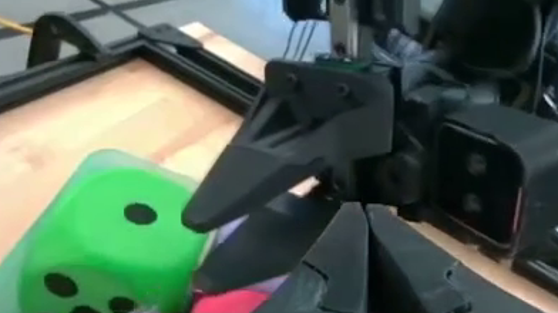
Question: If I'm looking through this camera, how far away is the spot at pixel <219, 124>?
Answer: About 52.3 centimetres

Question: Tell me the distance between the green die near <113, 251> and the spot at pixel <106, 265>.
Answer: About 0.8 centimetres

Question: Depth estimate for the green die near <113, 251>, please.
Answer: About 24.0 centimetres

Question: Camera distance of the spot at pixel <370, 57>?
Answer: About 18.7 centimetres

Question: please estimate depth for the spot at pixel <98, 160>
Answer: About 29.7 centimetres

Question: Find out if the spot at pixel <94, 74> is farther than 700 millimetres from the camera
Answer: Nope

